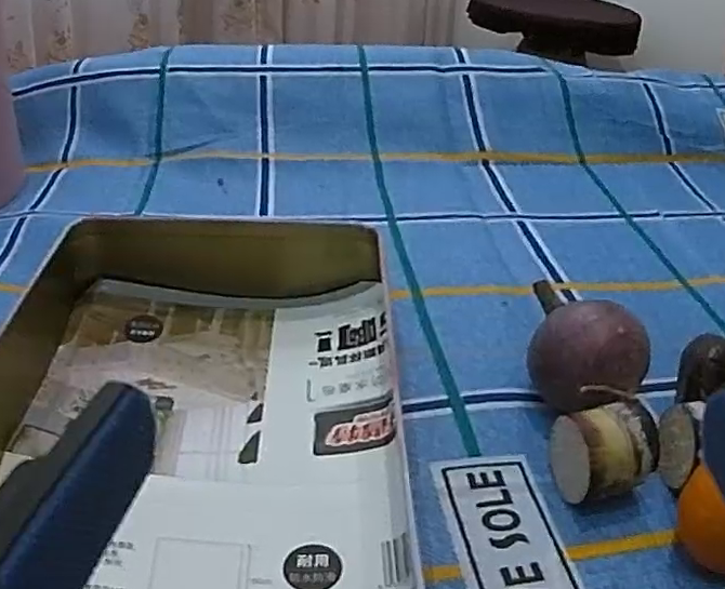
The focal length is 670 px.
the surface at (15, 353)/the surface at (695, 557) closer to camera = the surface at (695, 557)
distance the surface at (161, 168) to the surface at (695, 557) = 39.8 cm
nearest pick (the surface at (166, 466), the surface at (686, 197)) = the surface at (166, 466)
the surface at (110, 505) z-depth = 9.8 cm
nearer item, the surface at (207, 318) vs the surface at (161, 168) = the surface at (207, 318)
